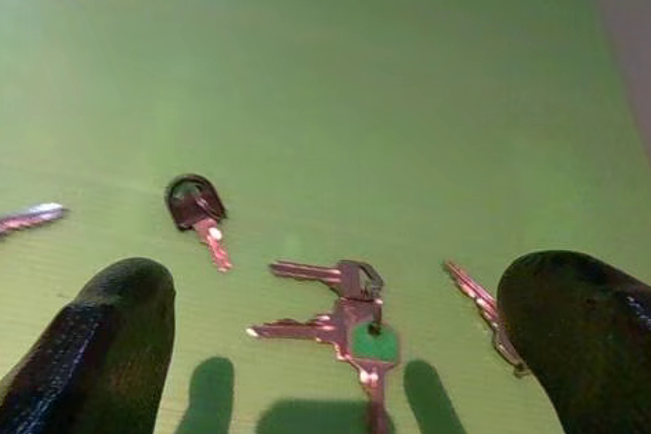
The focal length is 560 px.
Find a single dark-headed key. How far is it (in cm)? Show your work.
Pixel: (195, 210)
Edge pixels: (185, 231), (225, 213)
Size in the image = sqrt((225 - 185)^2 + (231 - 213)^2) = 44 px
Actual size: about 1.7 cm
Depth = focal length * actual size / size in the image = 560 * 1.7 / 44 = 21.6 cm
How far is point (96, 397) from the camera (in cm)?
6.7
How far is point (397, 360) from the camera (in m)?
0.214
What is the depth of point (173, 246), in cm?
21.5
